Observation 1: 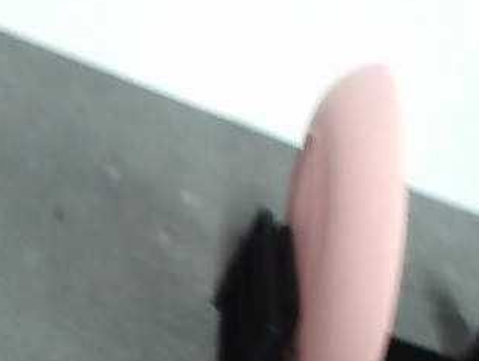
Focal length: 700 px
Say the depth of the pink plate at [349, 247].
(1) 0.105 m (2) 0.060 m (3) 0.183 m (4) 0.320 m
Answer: 4
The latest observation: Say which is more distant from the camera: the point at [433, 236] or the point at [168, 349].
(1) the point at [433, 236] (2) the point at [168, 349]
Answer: 1
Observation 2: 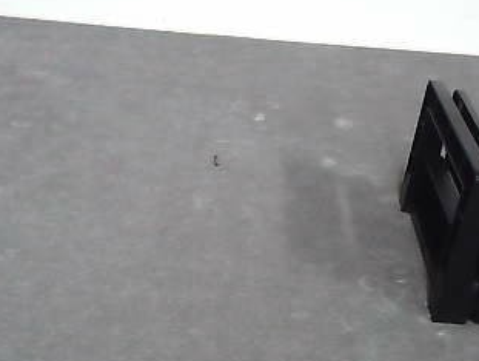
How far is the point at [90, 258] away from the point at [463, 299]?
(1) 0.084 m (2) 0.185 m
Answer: 2
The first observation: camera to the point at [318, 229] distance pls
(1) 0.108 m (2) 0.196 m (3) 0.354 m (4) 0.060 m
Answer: 3
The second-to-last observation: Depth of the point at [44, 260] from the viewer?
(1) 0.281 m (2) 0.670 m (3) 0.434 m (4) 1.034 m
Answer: 3
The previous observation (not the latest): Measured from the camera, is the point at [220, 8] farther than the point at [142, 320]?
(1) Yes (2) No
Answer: 1
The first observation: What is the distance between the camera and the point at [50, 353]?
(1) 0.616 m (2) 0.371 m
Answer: 2
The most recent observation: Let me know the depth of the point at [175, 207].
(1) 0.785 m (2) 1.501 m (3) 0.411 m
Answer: 3
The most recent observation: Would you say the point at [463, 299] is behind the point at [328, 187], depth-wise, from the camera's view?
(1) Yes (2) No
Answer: 2
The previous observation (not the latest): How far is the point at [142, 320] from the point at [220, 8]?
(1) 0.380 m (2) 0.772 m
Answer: 1
